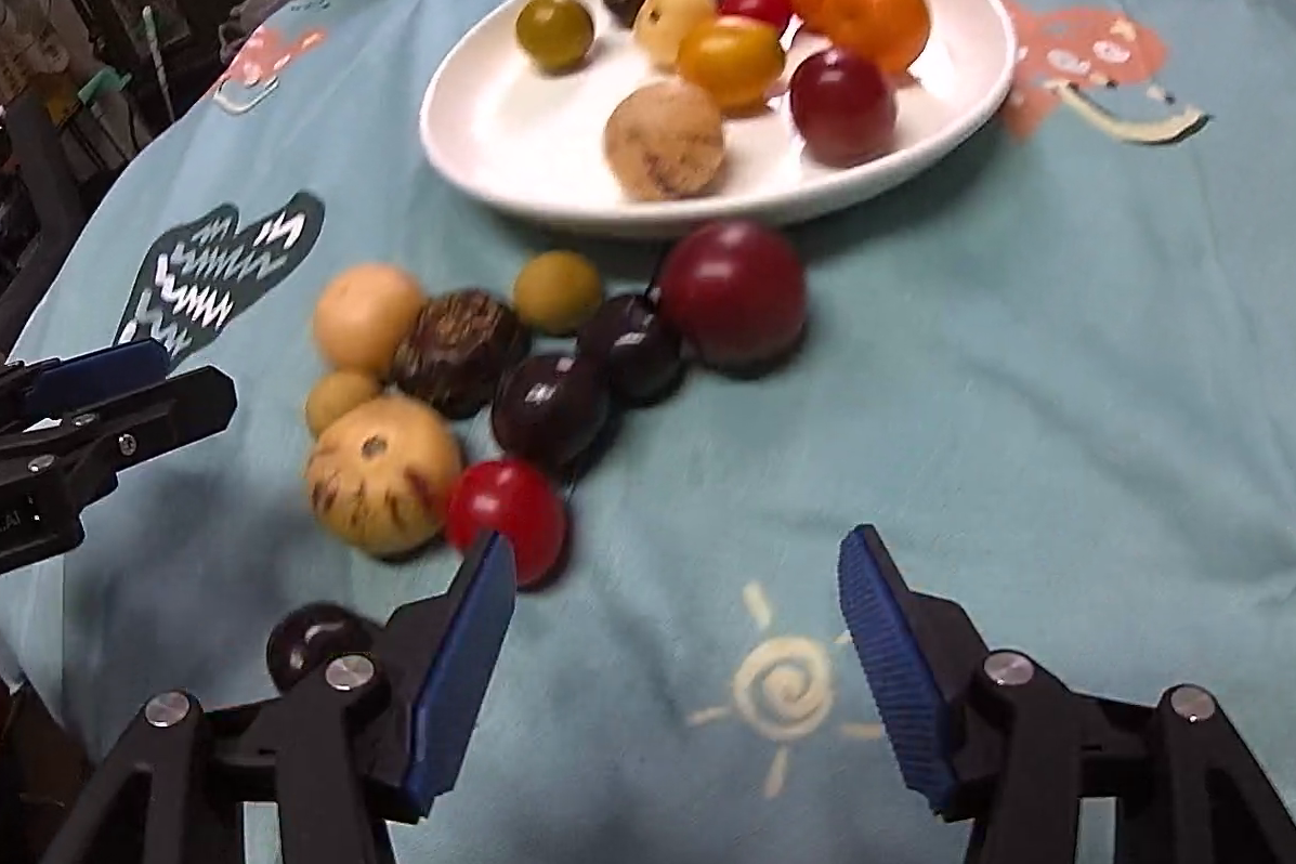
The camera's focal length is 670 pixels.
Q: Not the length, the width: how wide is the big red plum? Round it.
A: Around 4cm.
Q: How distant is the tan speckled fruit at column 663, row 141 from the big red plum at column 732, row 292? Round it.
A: Around 7cm.
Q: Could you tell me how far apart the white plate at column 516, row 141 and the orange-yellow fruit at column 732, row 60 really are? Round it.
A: Around 10cm.
